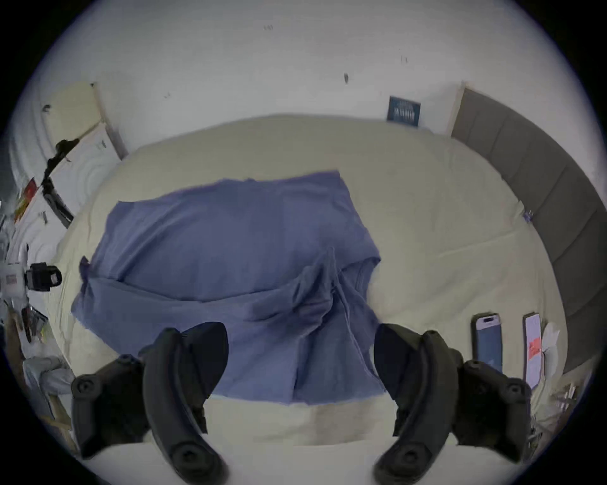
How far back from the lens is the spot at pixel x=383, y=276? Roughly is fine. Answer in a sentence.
Its depth is about 221 mm.
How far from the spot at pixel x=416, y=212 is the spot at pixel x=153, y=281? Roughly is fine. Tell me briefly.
469 mm
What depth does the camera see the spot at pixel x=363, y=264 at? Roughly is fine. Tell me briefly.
Approximately 230 mm.
